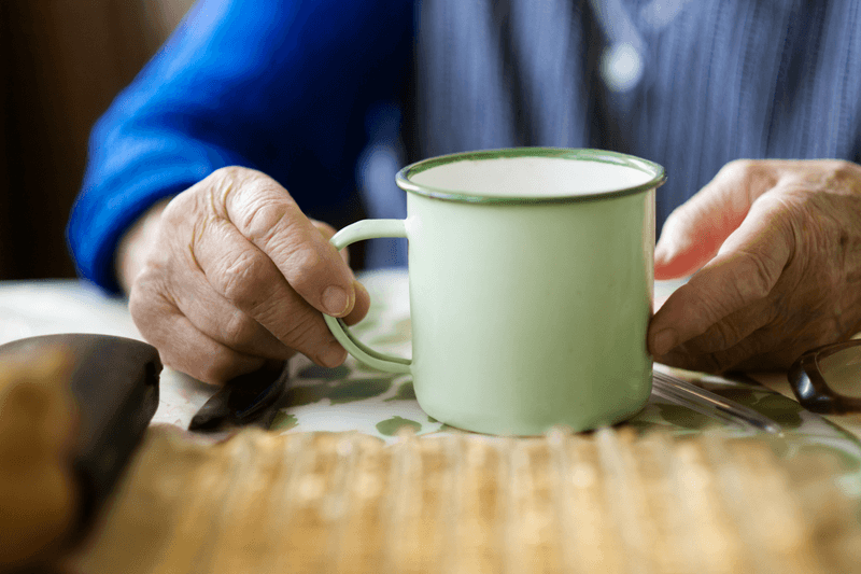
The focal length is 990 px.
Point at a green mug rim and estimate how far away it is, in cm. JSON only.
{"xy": [531, 152], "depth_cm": 35.2}
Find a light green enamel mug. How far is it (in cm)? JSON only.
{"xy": [523, 287], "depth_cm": 29.0}
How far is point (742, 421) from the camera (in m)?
0.31
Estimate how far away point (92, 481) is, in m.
0.24
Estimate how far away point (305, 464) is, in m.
0.25
